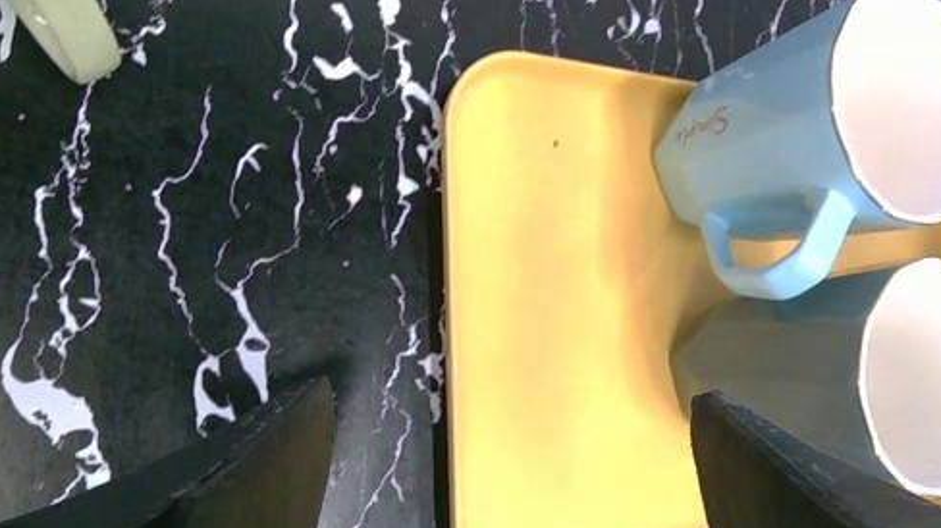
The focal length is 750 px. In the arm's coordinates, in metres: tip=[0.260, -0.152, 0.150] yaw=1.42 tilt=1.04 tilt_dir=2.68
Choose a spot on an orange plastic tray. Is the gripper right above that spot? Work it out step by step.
Orange plastic tray: at (575, 276)
Where the gripper would land: (338, 395)
Offset right in the picture ≈ 0.098 m
Offset up in the picture ≈ 0.050 m
Picture right, in the arm's axes = (cos(yaw), sin(yaw)) = (cos(1.42), sin(1.42)) = (0.150, 0.989)
Picture up, in the arm's axes = (-sin(yaw), cos(yaw)) = (-0.989, 0.150)
Move = offset right · picture right + offset up · picture up = 0.098 · (0.150, 0.989) + 0.050 · (-0.989, 0.150) = (-0.035, 0.104) m
Goal = tip + move = (0.260, -0.152) + (-0.035, 0.104) = (0.225, -0.048) m
Distance to move = √((-0.035)² + 0.104²) = 0.110 m
Lined up (within 0.02 m)? 0.110 ≥ 0.02, so no
